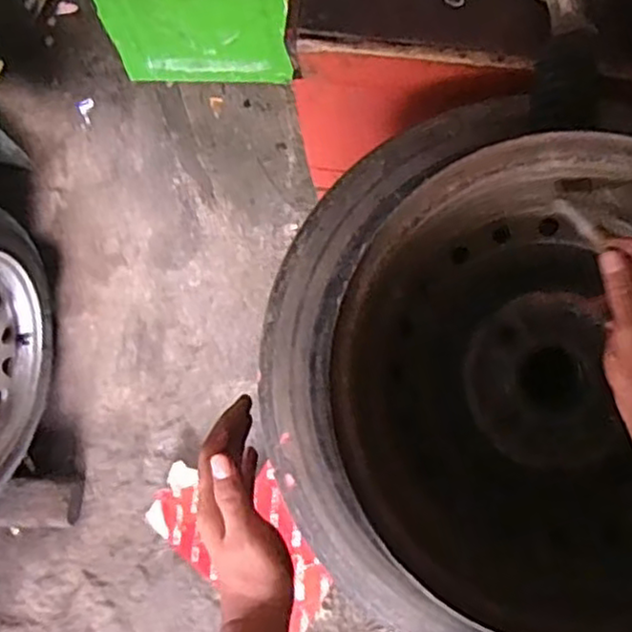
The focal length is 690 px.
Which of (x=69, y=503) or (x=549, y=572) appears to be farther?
(x=69, y=503)

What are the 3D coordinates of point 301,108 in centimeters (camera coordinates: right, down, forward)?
(-1.8, -26.8, 88.3)

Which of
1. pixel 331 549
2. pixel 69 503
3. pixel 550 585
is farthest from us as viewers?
pixel 69 503

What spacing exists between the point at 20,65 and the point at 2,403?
2.479 ft

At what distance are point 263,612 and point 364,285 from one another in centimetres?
23.9

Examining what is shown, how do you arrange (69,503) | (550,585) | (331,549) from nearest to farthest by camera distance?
(550,585) → (331,549) → (69,503)

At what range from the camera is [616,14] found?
669 millimetres

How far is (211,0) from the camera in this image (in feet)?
3.975

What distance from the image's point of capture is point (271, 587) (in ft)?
1.522

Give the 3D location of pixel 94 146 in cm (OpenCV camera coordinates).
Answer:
(-47.5, -36.9, 152.5)

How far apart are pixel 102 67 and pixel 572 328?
51.20 inches

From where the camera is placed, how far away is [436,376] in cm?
64.3

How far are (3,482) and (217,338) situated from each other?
18.53 inches

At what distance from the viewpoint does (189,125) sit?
144.4 centimetres

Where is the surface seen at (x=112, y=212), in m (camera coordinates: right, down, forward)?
(-0.434, -0.225, 1.518)

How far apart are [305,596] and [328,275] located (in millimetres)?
773

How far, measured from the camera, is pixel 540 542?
0.603 metres

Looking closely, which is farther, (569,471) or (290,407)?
(290,407)

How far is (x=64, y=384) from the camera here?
1479 millimetres

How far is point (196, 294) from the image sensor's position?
1.479 metres

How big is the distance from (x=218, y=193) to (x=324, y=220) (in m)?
0.784

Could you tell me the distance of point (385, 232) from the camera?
0.542 meters
